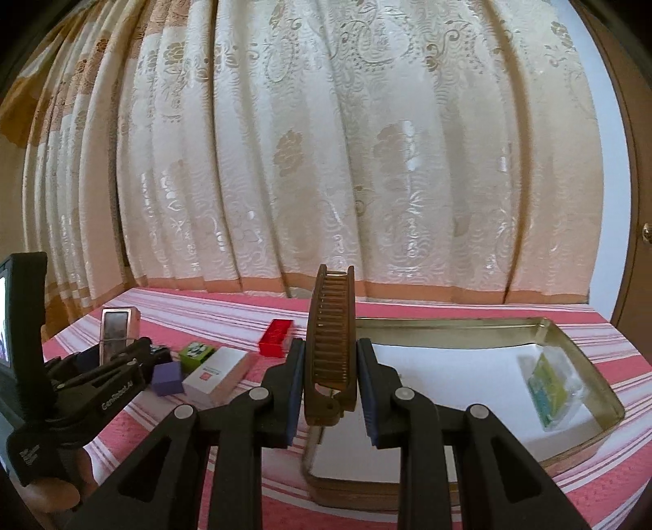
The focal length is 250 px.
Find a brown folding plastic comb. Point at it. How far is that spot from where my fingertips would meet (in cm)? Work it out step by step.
Where the fingertips would meet: at (330, 350), depth ≈ 12.9 cm
Brown folding plastic comb: at (332, 347), depth ≈ 10.8 cm
Forward = object depth - fingertip depth = 10.8 - 12.9 = -2.1 cm
Right of the fingertips ≈ 0.1 cm
Down from the fingertips ≈ -0.7 cm
Total distance = sqrt(forward^2 + right^2 + down^2) = sqrt((-2.1)^2 + 0.1^2 + (-0.7)^2) = 2.2 cm
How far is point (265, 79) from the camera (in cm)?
35.7
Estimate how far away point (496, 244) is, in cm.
35.7
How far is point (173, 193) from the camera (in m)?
0.443
